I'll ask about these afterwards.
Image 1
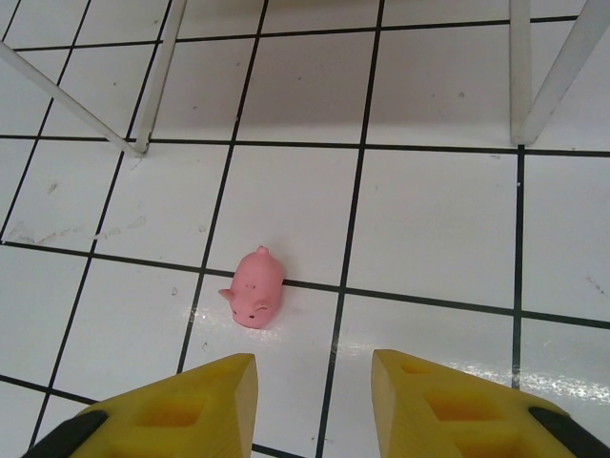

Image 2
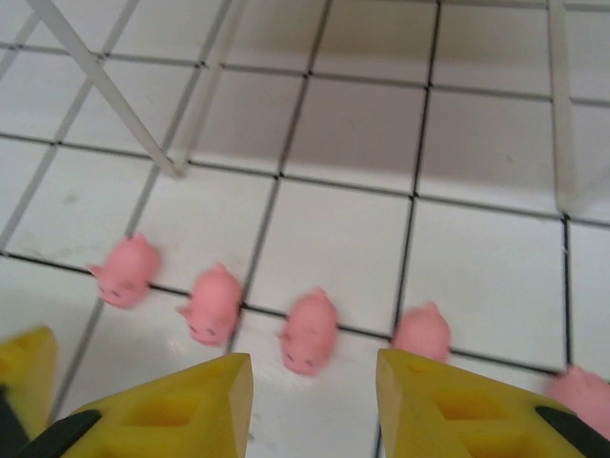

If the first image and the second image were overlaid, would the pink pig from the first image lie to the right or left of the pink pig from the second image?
right
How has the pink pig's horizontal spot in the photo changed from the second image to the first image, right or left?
right
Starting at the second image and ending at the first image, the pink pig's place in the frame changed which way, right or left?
right
